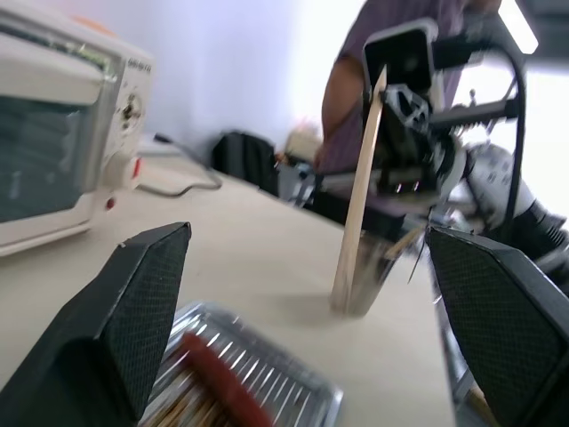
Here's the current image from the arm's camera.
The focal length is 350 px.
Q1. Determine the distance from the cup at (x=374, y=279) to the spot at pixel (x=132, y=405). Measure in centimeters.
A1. About 35.4 centimeters.

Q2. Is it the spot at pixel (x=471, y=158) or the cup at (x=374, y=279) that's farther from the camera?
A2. The cup at (x=374, y=279).

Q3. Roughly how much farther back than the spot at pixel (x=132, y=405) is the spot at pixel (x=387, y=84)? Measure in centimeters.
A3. About 17.6 centimeters.

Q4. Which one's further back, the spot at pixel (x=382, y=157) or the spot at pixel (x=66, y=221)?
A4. The spot at pixel (x=66, y=221).

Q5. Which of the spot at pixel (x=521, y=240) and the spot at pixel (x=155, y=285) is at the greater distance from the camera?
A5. The spot at pixel (x=521, y=240).

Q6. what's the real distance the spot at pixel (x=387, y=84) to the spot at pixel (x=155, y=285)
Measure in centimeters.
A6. About 22.2 centimeters.

